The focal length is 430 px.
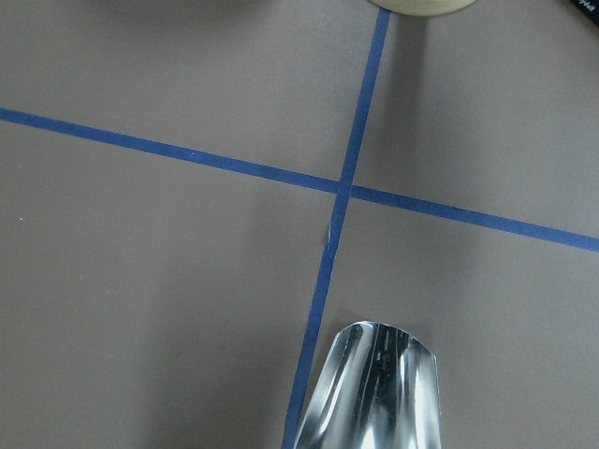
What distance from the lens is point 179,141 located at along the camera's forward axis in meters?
0.35

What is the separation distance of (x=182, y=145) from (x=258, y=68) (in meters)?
0.09

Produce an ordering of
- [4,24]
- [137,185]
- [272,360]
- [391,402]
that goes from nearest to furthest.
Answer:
[391,402], [272,360], [137,185], [4,24]

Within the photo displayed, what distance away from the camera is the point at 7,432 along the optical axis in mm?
314

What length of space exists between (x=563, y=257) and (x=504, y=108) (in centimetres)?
12.5

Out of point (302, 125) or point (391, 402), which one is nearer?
point (391, 402)

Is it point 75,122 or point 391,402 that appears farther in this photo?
point 75,122

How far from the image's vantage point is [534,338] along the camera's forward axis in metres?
0.32

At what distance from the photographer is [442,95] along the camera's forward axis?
34.9 cm

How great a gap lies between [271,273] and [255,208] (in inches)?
2.06

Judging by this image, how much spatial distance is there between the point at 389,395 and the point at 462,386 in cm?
6.0

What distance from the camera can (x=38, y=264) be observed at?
0.33 meters

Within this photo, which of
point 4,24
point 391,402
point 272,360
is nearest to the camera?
point 391,402

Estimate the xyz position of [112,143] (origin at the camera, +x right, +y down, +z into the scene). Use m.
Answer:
(-0.150, -0.064, 0.346)

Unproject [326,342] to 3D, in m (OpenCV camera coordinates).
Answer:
(0.019, 0.089, 0.321)

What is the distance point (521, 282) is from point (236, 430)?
23.8 cm

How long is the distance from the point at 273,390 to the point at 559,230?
0.812 ft

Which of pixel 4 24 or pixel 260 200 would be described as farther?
pixel 4 24

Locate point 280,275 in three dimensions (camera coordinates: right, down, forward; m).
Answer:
(-0.015, 0.040, 0.329)

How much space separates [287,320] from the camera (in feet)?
1.06

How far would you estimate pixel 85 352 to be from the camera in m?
0.32

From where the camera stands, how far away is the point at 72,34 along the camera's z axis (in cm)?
36.1

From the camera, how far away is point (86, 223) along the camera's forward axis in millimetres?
337
